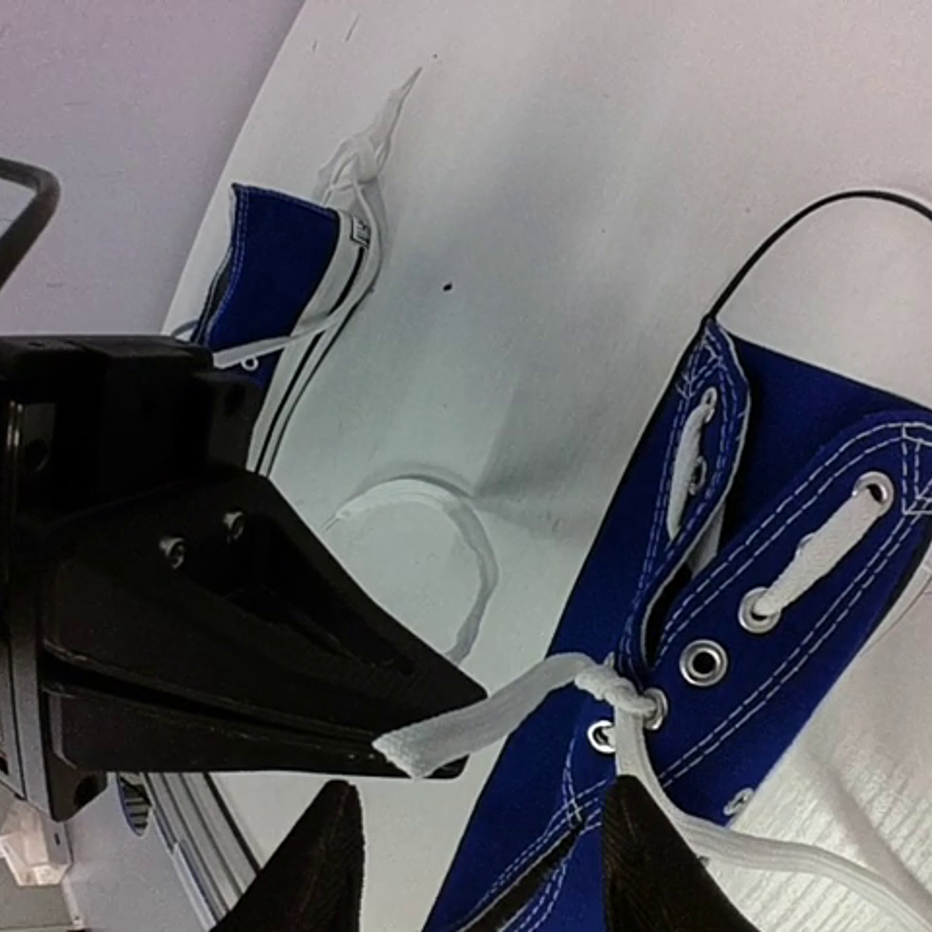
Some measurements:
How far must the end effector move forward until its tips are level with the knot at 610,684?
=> It's 1.6 in.
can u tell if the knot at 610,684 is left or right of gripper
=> The answer is right.
